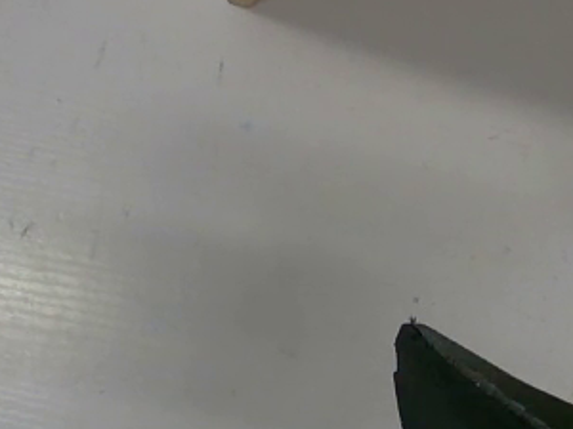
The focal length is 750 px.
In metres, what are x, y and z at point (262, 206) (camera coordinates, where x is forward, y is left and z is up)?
(0.396, 0.013, 0.004)

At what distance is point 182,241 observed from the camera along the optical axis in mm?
379

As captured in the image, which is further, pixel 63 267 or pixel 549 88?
pixel 549 88

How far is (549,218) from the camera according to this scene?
0.45 metres

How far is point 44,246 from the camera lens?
14.12 inches

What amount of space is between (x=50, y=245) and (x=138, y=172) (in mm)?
58

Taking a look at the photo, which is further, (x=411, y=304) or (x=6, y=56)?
(x=411, y=304)

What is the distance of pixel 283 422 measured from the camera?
14.65 inches

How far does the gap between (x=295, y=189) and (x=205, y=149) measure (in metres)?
0.05

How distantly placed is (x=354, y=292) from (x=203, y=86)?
0.14 m

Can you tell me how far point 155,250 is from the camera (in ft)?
1.23

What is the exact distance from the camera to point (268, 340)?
380mm

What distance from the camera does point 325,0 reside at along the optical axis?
43.7 centimetres

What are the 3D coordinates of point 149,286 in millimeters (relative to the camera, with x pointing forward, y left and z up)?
(369, 68, -36)

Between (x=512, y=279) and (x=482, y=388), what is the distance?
1.097 ft

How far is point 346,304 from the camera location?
1.302ft

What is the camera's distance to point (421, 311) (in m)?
0.41

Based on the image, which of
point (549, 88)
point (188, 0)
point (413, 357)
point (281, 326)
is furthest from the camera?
point (549, 88)

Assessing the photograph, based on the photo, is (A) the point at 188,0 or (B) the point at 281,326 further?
(A) the point at 188,0

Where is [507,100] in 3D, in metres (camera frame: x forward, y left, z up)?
(0.456, -0.128, 0.067)

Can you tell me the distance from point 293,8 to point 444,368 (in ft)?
1.11

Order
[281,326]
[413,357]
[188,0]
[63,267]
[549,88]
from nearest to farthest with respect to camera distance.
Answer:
[413,357] < [63,267] < [281,326] < [188,0] < [549,88]

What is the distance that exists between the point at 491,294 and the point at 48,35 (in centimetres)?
27.7
